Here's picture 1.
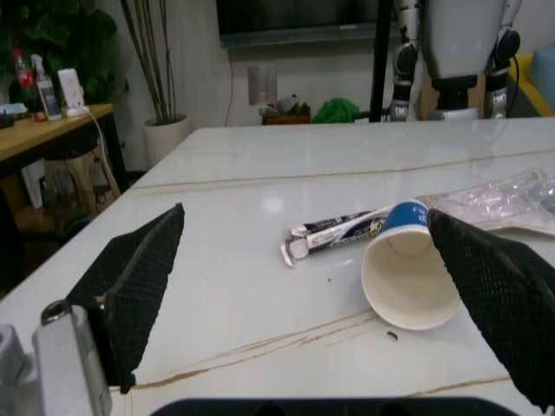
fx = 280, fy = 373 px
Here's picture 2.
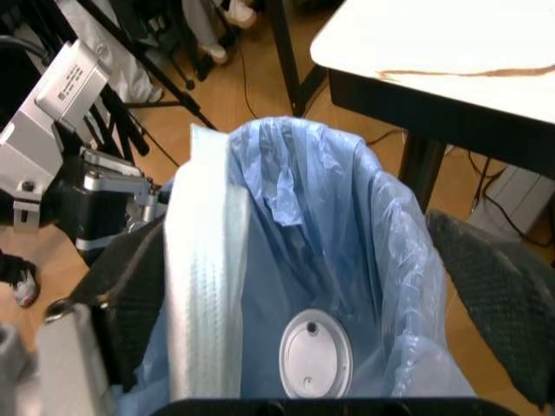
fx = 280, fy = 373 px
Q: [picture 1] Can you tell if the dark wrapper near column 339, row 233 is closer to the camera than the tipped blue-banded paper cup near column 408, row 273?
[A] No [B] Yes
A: [A] No
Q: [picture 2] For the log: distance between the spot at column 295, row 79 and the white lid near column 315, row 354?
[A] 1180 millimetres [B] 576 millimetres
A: [A] 1180 millimetres
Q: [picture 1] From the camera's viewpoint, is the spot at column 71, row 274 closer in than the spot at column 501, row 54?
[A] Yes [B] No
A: [A] Yes
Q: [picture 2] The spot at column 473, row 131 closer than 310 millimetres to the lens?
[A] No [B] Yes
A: [B] Yes
